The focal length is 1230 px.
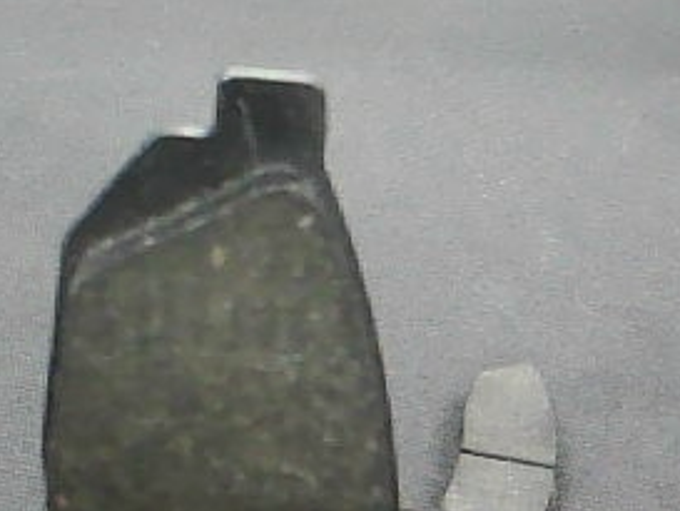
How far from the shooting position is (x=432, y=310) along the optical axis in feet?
1.678

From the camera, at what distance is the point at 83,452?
115mm

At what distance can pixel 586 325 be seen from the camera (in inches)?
19.99

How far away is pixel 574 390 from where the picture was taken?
18.89 inches

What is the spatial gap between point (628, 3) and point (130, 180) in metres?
0.627

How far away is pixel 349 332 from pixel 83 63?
55.8 cm

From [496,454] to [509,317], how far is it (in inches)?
3.40

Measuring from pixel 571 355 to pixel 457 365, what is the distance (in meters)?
0.045

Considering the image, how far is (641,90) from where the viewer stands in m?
0.640

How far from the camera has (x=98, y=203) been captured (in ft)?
0.402

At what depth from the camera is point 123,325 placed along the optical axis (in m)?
0.117

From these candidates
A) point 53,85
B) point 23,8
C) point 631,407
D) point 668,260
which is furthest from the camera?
point 23,8

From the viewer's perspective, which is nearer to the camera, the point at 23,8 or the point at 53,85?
the point at 53,85

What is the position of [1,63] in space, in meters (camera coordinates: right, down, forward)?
(-0.180, -0.103, 0.648)

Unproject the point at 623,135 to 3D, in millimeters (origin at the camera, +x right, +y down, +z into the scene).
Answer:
(135, -57, 611)

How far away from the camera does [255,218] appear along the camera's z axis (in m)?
0.120

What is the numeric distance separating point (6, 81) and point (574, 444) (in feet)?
1.159

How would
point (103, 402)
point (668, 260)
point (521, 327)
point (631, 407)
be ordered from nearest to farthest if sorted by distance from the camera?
point (103, 402) < point (631, 407) < point (521, 327) < point (668, 260)

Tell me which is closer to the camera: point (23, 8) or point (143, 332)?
point (143, 332)

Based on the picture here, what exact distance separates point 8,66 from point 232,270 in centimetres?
56.2

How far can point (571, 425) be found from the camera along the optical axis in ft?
1.527

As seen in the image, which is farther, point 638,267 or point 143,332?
point 638,267

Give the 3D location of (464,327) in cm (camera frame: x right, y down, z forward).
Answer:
(5.0, 2.9, 50.4)
